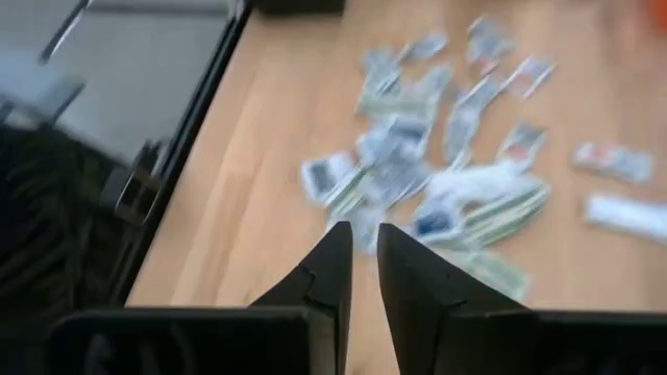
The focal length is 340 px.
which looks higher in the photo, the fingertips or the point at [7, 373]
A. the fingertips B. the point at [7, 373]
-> A
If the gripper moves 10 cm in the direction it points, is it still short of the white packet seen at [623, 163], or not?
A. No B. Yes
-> B
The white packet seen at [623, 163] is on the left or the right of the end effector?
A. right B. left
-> A
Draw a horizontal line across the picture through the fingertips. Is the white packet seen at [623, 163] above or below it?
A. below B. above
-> B
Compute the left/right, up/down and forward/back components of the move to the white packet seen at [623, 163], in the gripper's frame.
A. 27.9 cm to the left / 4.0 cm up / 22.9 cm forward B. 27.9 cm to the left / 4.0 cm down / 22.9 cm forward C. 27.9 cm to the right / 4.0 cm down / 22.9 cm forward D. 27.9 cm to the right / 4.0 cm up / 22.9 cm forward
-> C
